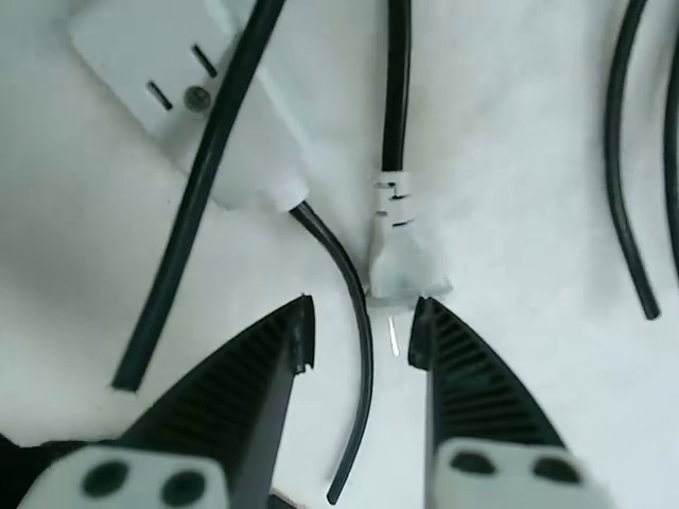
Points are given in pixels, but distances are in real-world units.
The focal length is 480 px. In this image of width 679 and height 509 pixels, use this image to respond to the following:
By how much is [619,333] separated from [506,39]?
0.093 m

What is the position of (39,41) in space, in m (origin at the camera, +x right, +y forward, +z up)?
(-0.073, 0.112, 0.050)

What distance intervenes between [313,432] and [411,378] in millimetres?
41

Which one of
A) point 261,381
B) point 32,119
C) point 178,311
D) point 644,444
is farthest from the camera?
point 644,444

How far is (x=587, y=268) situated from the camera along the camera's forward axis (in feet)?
0.445

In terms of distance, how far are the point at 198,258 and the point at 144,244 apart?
0.050 ft

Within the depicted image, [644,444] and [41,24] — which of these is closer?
[41,24]

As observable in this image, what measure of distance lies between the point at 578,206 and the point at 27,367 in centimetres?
17.6

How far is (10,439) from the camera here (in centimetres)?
17.3

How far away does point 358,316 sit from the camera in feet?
0.467

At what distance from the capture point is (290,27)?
110 mm

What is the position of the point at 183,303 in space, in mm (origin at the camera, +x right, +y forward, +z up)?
(-51, 144, -15)

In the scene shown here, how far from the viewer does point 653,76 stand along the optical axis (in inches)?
4.43

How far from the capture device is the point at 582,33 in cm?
10.9

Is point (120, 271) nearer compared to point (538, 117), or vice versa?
point (538, 117)

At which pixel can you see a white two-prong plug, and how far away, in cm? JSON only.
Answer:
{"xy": [405, 267], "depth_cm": 13.7}

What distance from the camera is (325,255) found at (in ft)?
0.445

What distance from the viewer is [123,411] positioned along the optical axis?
16.5 centimetres

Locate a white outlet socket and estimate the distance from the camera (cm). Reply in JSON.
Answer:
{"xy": [189, 93], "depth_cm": 9.7}
